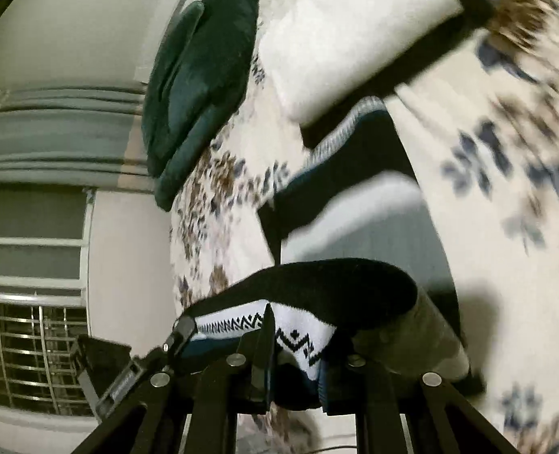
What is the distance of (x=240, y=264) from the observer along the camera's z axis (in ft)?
1.868

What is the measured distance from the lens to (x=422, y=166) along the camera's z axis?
0.245 metres

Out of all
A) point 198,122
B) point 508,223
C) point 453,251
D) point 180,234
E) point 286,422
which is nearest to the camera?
point 508,223

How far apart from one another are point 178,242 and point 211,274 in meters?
0.451

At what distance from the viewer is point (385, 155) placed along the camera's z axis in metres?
0.279

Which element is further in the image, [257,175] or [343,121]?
[257,175]

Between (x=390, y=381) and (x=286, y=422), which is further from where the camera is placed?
(x=286, y=422)

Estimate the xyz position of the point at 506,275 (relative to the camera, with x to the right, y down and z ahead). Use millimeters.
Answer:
(212, 41, 157)

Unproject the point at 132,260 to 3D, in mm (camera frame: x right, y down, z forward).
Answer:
(-851, 176, 1250)

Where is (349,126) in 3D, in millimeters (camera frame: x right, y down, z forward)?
(96, -144, 320)

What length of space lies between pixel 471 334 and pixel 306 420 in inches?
14.99

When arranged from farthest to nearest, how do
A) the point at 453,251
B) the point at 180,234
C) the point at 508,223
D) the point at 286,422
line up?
the point at 180,234, the point at 286,422, the point at 453,251, the point at 508,223

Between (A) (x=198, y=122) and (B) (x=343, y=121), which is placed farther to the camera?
(A) (x=198, y=122)

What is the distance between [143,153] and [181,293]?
90.4cm

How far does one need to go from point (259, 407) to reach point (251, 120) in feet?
2.048

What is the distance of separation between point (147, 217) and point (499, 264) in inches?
61.36

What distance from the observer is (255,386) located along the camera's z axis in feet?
0.215

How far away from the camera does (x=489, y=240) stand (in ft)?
0.575

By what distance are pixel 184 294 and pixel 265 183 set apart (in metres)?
0.709

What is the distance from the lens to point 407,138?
26.1cm

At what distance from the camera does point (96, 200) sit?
3.994 ft

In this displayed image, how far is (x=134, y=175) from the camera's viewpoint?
4.156 ft

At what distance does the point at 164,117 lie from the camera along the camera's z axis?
926 millimetres
